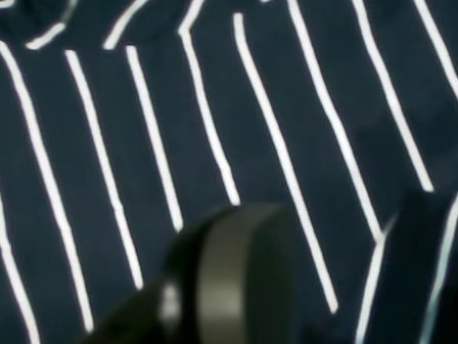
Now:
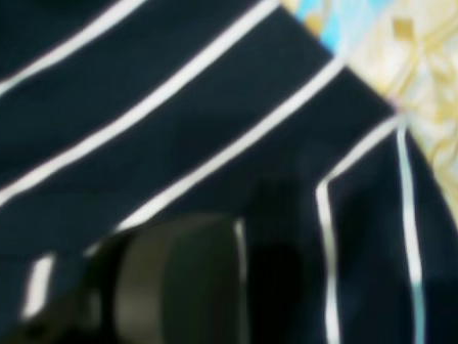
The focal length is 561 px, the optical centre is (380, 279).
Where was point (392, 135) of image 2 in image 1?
out of view
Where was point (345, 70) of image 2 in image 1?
out of view
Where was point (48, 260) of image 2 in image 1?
[241, 18]
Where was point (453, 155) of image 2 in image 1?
out of view
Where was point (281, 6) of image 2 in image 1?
out of view
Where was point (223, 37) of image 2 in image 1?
out of view
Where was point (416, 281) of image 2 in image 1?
out of view
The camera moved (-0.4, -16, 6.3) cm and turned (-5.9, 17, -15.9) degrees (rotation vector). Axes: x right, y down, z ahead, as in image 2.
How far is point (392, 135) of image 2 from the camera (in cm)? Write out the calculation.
Match in image 1: out of view, so can't triangulate
Depth ≈ 17.4 cm
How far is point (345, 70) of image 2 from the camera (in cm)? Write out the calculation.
Match in image 1: out of view, so can't triangulate
Depth ≈ 17.2 cm
